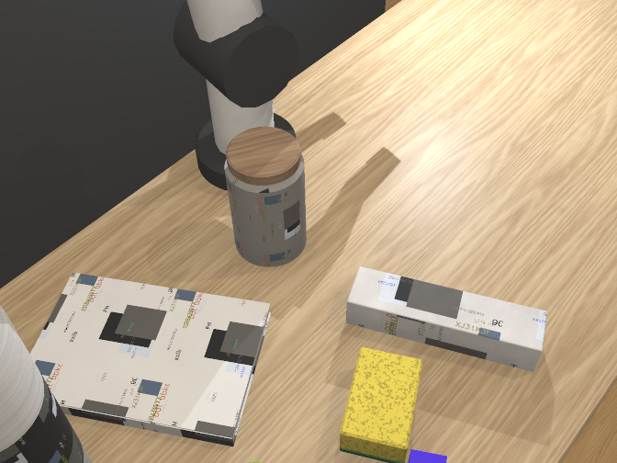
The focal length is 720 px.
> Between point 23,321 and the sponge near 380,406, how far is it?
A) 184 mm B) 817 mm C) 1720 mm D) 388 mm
D
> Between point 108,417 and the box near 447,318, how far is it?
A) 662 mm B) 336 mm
B
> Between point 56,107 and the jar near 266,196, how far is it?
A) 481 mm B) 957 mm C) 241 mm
A
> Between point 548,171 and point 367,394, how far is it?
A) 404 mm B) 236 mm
A
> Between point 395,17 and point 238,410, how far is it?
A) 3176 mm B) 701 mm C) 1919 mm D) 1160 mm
B
